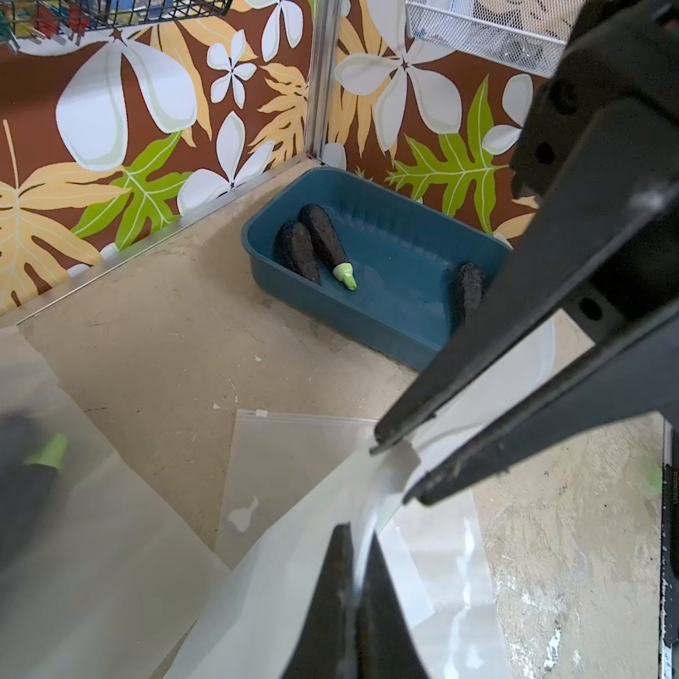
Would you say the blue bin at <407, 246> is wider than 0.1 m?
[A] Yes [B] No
A
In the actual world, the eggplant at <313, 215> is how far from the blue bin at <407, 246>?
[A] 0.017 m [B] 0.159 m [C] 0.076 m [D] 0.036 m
B
